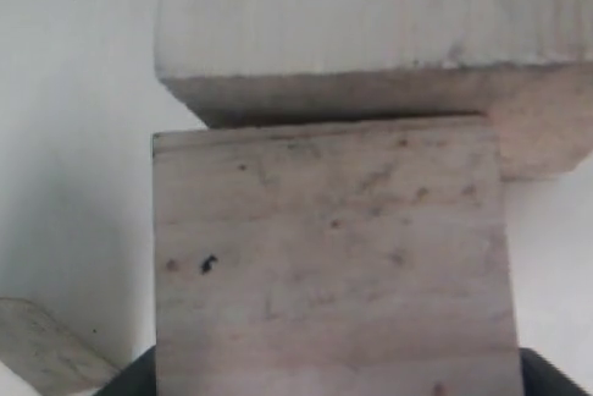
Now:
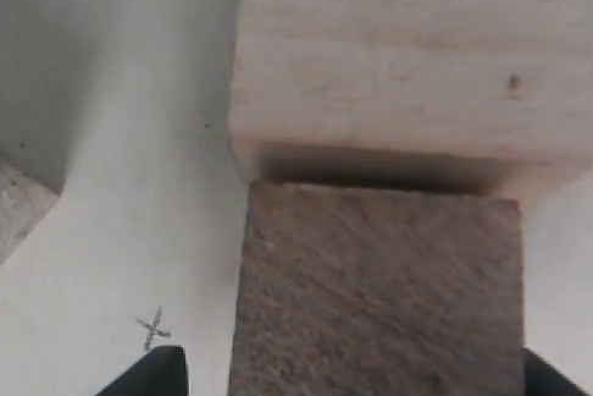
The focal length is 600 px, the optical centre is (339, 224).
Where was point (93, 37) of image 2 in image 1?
[148, 214]
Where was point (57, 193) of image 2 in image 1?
hidden
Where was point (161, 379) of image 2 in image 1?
on the gripper
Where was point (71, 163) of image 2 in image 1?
[138, 339]
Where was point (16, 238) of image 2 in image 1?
out of view
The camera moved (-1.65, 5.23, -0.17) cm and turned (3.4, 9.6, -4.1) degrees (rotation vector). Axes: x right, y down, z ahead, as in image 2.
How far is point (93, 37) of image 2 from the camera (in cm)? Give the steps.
Match in image 1: (148, 214)
Lens distortion: small
Corrected for the turn = (148, 214) rotated by (-3.4, -9.6, 4.1) degrees = (30, 232)
Parallax in y = 232 - 37 = 195 px
Pixels from centre = 232 - 224 = 8 px
Depth = (focal length * move down - pixels from centre * move ahead) / parallax = (600 * 5.23 - 8 * (-0.17)) / 195 = (3138 - (-1.36)) / 195 = 3139.36 / 195 = 16.1 cm
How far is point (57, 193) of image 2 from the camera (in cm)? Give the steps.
Match in image 1: hidden, so can't triangulate
Estimated depth: about 15.4 cm
